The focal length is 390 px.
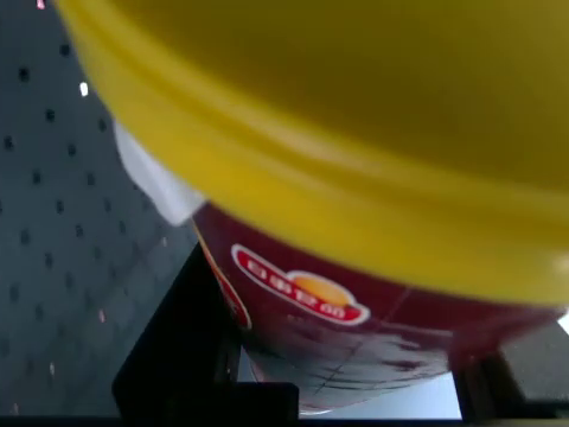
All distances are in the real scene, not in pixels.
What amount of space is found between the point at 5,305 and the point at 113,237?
0.07 metres

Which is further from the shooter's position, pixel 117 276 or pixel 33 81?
pixel 117 276

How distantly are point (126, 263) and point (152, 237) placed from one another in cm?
2.9

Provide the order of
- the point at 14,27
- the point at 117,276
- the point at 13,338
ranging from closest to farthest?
the point at 14,27 < the point at 13,338 < the point at 117,276

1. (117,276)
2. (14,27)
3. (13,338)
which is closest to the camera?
(14,27)

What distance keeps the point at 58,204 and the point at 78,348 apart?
110mm

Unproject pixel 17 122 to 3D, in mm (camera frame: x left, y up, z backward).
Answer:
(131, 44, -196)

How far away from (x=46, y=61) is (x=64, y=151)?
1.91 inches

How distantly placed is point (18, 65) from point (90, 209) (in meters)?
0.09

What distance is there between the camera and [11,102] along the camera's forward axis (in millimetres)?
191

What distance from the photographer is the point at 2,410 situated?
23.8cm

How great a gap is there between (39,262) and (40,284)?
1.4 centimetres

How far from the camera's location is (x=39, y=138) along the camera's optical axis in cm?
20.9

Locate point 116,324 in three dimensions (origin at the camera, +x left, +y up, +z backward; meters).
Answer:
(0.130, -0.086, -0.306)

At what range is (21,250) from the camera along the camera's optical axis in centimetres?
22.0

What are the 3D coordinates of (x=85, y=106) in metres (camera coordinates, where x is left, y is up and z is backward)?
(0.113, 0.061, -0.227)

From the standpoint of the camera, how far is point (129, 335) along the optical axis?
0.32m

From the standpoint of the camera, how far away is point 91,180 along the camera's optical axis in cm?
24.7

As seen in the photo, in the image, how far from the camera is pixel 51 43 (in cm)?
19.8

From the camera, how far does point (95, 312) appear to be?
0.926 feet

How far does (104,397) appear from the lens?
12.27 inches

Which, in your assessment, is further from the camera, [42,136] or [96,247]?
[96,247]

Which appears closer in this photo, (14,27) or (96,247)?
(14,27)
